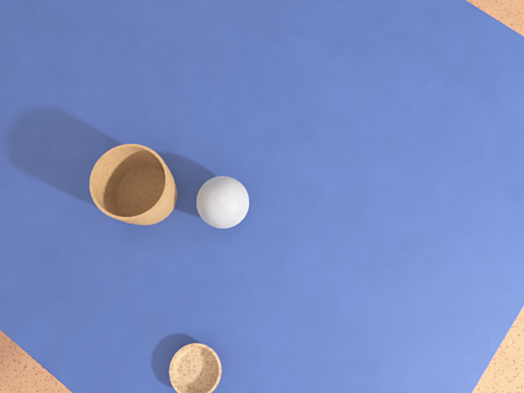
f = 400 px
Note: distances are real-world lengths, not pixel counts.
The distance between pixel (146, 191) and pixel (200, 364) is 23.4 centimetres.
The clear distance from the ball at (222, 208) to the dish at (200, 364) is 14.3 centimetres.
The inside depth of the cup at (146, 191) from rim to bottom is 7.2 centimetres.
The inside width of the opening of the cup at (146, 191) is 8.5 centimetres.
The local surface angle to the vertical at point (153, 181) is 90°.
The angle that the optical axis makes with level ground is 78°.
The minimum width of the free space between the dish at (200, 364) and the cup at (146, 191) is 15.8 centimetres.
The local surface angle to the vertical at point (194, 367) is 90°.
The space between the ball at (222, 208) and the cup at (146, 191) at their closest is 2.9 centimetres.
